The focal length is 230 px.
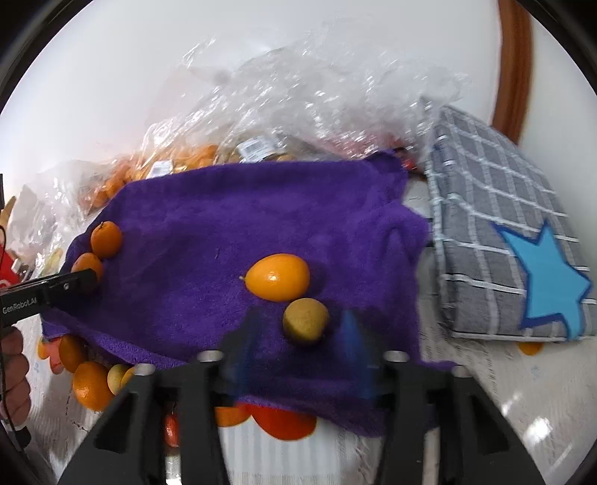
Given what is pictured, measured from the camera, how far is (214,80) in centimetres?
25.8

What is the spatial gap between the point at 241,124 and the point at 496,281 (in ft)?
1.128

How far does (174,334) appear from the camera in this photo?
0.140 m

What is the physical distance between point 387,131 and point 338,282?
0.185m

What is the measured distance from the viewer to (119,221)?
22.5 centimetres

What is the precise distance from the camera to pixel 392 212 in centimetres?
15.2

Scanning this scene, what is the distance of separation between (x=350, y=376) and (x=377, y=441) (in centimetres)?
4.5

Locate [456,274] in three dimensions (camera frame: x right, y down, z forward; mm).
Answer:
(108, 14, 136)

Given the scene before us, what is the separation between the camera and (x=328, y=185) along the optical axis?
0.730 ft

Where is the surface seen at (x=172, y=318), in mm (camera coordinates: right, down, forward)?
(-98, 48, 148)

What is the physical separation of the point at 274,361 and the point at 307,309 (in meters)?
0.038

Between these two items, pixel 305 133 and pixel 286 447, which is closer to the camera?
pixel 286 447

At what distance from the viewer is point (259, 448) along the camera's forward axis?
94 millimetres

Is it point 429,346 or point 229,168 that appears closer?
point 429,346

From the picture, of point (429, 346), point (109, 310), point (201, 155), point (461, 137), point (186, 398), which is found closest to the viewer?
point (186, 398)

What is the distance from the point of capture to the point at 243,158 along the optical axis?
0.259m

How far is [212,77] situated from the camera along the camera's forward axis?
0.255 m
